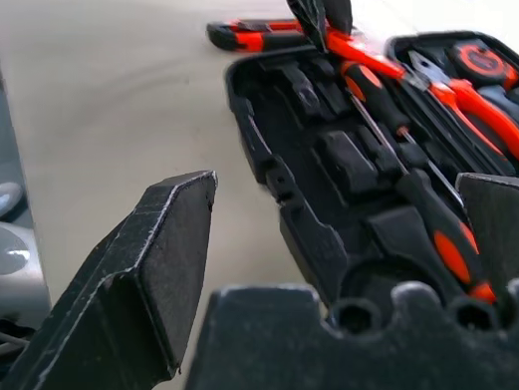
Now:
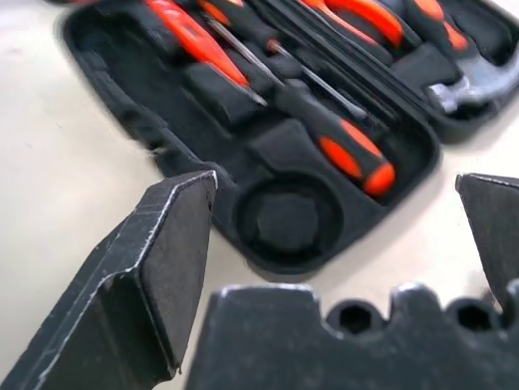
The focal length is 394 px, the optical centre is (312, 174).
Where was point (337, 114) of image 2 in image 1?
[454, 212]
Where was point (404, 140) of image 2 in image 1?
hidden
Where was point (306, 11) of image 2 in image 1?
[439, 107]
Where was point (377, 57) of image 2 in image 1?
[500, 167]
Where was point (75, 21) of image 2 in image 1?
[237, 69]
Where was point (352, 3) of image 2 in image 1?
[482, 110]
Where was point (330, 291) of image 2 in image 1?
out of view
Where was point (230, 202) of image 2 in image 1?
[340, 270]
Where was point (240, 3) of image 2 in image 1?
[379, 86]
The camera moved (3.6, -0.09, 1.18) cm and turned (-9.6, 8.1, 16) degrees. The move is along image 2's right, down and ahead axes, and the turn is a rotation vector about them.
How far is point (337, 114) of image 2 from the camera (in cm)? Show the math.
In image 1: (454, 212)
Lens distortion: small
Without the rotation = (454, 212) rotated by (9.6, -8.1, -16) degrees = (391, 115)
Parallax in x = 391 - 337 = 54 px
Pixels from centre = 391 - 312 = 79 px
Depth = (focal length × move right - pixels from centre × move ahead) / parallax = (394 × 3.6 - 79 × 1.18) / 54 = (1418.4 - 93.22) / 54 = 1325.18 / 54 = 24.5 cm
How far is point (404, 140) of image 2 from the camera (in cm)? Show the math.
In image 1: hidden, so can't triangulate
Depth ≈ 24.3 cm
